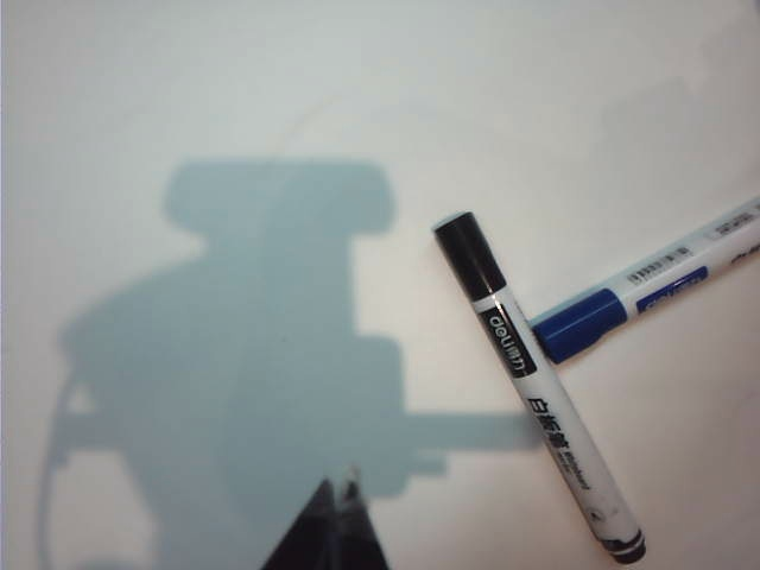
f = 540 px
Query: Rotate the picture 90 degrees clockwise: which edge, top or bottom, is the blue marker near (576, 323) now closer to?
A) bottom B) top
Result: A
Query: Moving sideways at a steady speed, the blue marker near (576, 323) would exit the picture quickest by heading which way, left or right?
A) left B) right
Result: B
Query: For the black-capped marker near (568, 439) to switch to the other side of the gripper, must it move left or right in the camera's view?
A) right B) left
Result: B
